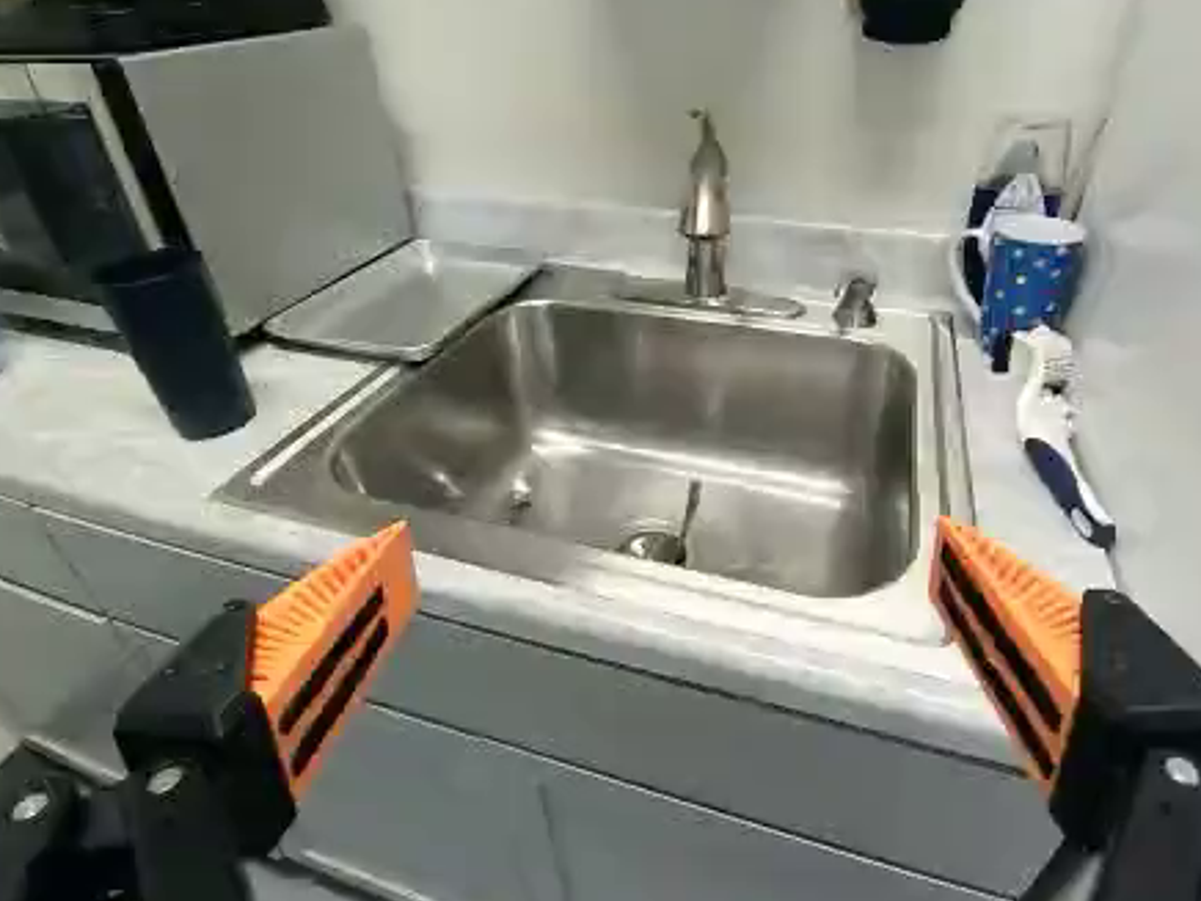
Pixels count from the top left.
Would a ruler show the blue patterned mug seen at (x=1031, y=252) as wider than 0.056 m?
yes
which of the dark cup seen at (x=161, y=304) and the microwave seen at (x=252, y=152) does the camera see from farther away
microwave
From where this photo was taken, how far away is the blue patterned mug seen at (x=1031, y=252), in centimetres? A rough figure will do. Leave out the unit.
67
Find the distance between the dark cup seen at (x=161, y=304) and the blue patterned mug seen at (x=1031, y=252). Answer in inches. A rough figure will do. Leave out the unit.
32
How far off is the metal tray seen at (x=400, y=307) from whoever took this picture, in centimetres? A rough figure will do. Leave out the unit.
87
